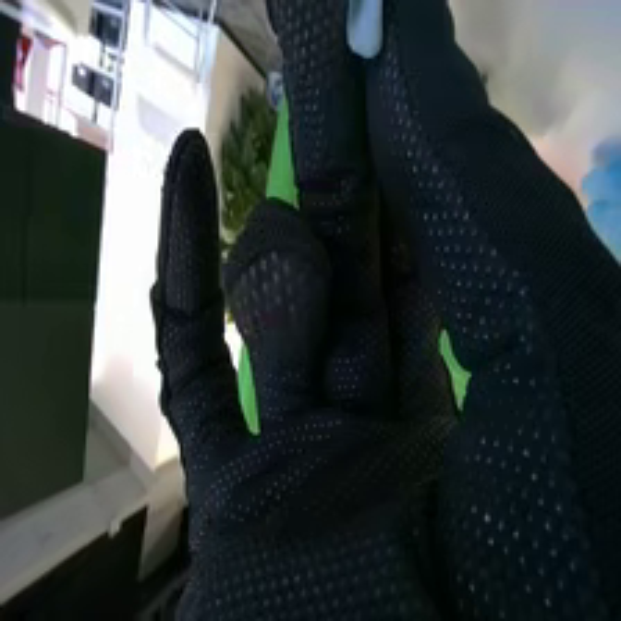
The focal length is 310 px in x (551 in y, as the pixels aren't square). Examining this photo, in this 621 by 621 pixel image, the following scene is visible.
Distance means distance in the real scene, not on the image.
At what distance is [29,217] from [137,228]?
319.8cm

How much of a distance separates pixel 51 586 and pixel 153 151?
2.383 meters

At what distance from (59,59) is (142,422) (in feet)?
13.890

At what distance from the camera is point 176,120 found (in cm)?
290.3

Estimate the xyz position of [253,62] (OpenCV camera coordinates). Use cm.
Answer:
(-66.7, -153.5, 346.9)

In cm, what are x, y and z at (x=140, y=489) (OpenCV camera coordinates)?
(-184.6, 108.7, 330.7)

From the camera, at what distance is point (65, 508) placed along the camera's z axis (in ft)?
9.484

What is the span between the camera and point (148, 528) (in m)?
3.377

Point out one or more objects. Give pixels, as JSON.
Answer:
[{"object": "blurred blue flower", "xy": [605, 195]}]

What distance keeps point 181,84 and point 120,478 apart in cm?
236.7

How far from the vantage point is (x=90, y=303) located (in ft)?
1.857

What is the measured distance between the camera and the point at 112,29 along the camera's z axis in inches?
174.67

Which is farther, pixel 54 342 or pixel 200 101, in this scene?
pixel 200 101

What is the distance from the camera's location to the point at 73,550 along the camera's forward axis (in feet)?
8.899

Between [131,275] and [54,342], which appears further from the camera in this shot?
[131,275]

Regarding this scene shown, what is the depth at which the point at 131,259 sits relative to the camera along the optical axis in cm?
333.9

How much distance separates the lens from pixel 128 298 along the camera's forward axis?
3357 mm
